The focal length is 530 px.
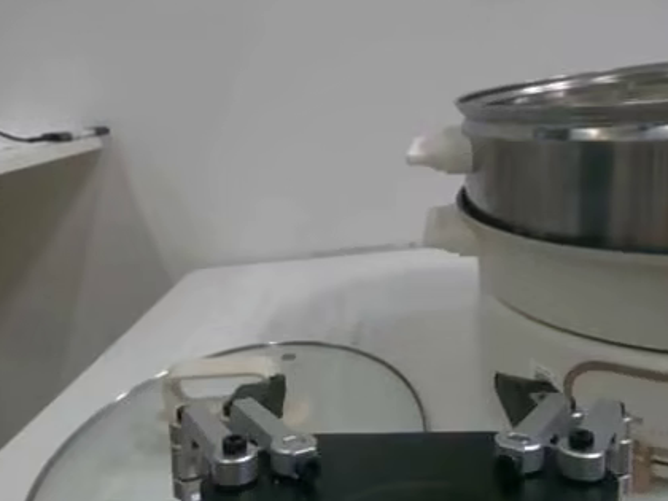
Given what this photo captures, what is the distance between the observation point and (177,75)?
2.405ft

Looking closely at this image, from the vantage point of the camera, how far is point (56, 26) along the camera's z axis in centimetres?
73.4

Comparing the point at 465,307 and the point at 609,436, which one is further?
the point at 465,307

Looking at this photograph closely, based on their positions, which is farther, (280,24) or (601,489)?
(280,24)

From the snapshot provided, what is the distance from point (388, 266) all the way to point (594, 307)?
1.437 ft

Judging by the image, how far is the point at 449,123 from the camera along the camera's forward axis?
70.0 centimetres

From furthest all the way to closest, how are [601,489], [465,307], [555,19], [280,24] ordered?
[280,24] → [555,19] → [465,307] → [601,489]

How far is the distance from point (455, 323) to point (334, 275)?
222 millimetres

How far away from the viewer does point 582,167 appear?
0.26m

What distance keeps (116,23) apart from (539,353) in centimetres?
68.7

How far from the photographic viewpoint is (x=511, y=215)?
12.27 inches

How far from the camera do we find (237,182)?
0.77 m

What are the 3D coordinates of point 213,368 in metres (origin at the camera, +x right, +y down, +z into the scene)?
(-0.087, 0.086, 0.386)

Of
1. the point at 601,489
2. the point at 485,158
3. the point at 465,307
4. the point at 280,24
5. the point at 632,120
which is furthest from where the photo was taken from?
the point at 280,24

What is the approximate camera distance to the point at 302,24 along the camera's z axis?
2.251 ft

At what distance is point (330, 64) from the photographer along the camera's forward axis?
2.290 feet

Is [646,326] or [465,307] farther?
[465,307]

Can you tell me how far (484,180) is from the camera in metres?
0.33

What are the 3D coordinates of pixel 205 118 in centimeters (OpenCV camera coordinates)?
(-17.8, -18.4, 74.8)

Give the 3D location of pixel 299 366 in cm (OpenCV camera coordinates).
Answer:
(-3.1, 10.7, 48.1)

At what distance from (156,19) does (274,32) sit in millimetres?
159

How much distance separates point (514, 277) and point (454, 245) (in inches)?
2.30

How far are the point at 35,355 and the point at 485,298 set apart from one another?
855 mm
